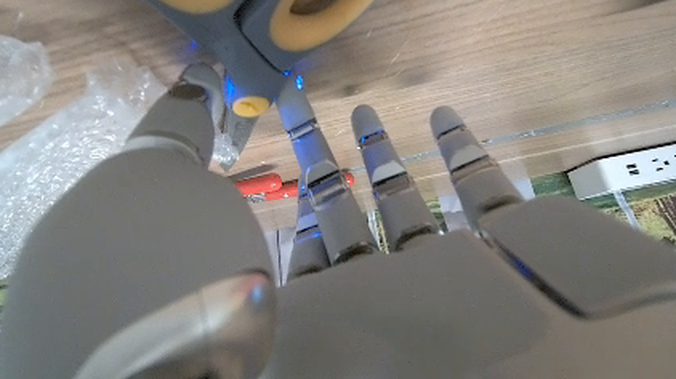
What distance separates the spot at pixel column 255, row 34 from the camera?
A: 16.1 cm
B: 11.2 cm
B
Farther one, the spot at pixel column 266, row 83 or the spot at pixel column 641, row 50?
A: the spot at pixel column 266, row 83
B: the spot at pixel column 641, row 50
B
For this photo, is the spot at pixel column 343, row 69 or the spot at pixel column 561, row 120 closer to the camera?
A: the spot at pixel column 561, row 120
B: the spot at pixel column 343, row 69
B
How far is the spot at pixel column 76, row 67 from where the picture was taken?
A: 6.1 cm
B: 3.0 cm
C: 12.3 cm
C
